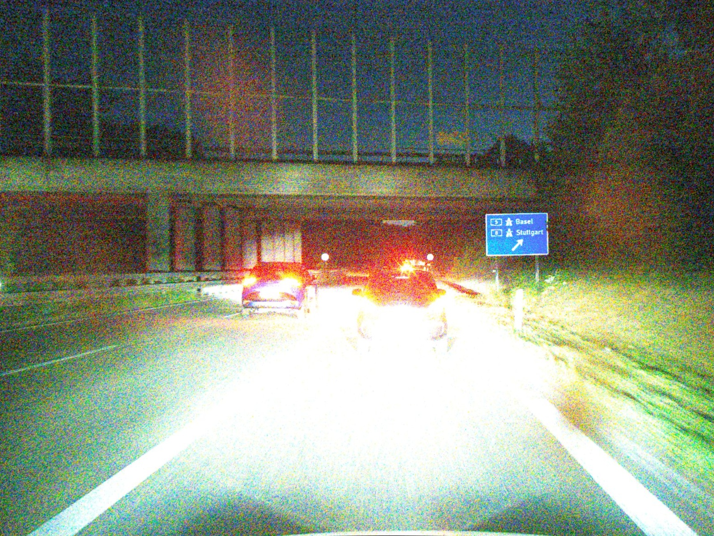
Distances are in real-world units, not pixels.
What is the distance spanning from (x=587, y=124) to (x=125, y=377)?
20748mm

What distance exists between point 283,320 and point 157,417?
1291cm

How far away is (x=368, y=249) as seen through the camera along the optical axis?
1170 cm

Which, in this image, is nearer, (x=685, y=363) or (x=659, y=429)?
(x=659, y=429)

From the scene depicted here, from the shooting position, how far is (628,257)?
23777 mm

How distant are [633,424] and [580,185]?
2242 cm

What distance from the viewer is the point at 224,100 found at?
1356 inches

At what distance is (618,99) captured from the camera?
25.3 m

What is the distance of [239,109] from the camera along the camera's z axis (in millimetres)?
34623

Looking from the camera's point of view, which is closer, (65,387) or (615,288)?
(65,387)

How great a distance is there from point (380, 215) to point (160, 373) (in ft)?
162

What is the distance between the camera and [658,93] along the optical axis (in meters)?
22.3

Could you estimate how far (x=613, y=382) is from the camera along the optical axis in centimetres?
870

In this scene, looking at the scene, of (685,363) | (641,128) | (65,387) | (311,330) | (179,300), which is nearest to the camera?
(65,387)

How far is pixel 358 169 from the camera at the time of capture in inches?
1391

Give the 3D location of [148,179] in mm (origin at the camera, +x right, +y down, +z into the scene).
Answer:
(-9437, -3808, 33007)

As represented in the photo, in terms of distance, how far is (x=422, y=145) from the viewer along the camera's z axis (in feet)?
120

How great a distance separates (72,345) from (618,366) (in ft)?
32.1

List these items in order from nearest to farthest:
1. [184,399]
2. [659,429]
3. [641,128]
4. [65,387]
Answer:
[659,429] < [184,399] < [65,387] < [641,128]

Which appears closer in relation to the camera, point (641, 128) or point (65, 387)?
point (65, 387)

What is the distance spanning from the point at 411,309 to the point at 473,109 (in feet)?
90.4

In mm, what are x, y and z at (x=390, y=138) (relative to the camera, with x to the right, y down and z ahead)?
(1707, -6266, 36406)

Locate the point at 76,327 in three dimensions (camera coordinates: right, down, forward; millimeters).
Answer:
(-6695, 1349, 17518)
